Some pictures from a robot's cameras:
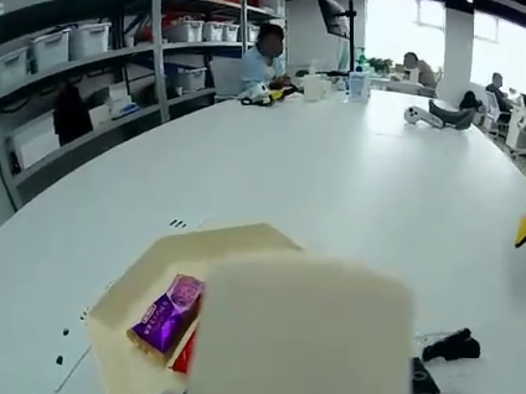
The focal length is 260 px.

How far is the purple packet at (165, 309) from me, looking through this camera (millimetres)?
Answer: 183
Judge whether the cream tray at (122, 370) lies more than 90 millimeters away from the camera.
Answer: yep
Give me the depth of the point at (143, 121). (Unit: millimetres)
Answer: 2285
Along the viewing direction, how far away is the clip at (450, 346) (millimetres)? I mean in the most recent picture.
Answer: 129
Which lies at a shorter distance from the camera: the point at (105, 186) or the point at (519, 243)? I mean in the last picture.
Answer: point at (519, 243)
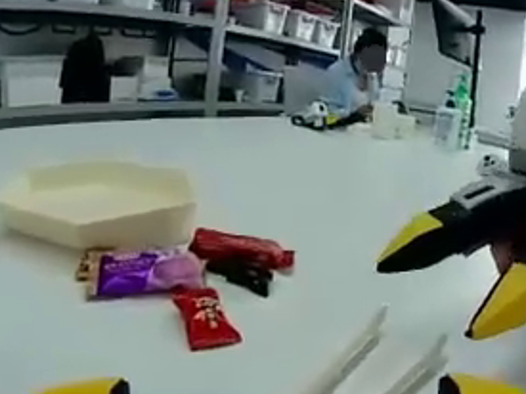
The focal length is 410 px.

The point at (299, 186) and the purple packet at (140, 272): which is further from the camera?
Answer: point at (299, 186)
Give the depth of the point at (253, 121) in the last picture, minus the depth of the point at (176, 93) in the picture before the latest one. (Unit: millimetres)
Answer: -1110
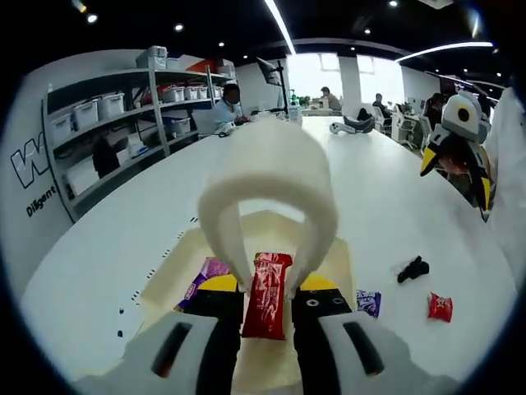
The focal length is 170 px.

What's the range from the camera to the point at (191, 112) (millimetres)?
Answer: 2974
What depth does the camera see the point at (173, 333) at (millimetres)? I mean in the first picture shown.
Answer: 166
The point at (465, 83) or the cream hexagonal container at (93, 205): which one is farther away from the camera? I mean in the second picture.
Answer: point at (465, 83)
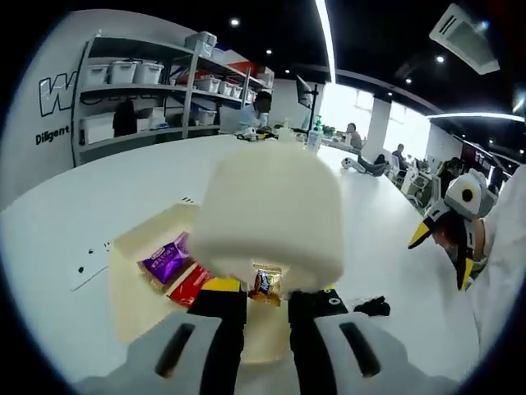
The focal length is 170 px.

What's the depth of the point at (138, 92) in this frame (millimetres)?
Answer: 1338
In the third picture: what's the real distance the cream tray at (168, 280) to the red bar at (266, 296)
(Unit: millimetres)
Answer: 118
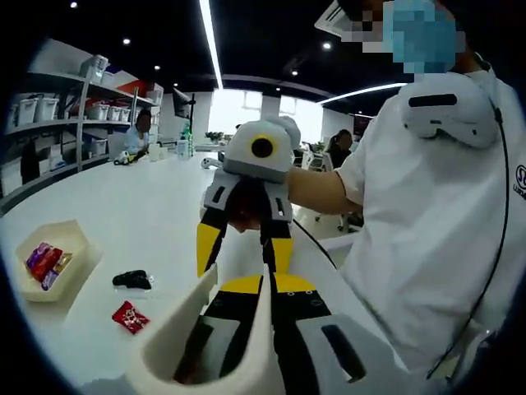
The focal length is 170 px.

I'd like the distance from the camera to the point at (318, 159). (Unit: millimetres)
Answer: 3775
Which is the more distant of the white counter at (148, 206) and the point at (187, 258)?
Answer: white counter at (148, 206)
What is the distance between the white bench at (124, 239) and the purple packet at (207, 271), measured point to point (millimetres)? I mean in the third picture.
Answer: 243
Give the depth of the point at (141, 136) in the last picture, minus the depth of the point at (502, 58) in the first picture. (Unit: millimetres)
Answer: -1479
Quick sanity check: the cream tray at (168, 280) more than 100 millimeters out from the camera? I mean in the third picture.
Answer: yep
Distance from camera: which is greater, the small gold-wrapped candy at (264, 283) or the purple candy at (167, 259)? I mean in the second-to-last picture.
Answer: purple candy
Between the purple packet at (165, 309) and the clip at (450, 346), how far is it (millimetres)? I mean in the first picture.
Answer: 219
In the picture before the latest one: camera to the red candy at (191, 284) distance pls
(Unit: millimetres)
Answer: 127
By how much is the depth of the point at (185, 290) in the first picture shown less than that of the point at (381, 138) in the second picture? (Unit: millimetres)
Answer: 1059
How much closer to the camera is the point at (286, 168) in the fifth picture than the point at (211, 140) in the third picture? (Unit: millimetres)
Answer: 807
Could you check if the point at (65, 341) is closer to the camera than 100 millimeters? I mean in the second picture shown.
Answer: nope
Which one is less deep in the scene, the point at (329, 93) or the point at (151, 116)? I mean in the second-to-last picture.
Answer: point at (151, 116)
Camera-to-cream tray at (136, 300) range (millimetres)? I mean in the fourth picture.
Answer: 100
